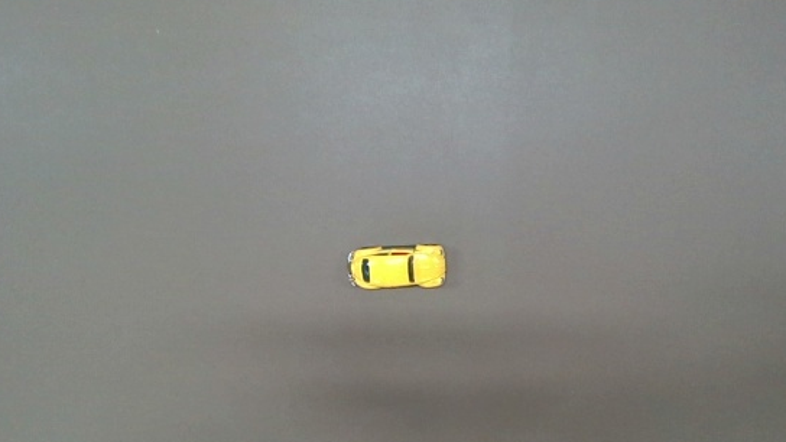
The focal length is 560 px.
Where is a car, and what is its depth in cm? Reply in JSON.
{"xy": [383, 265], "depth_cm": 61.1}
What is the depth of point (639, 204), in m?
0.621
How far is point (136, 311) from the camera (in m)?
0.662
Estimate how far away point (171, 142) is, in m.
0.622
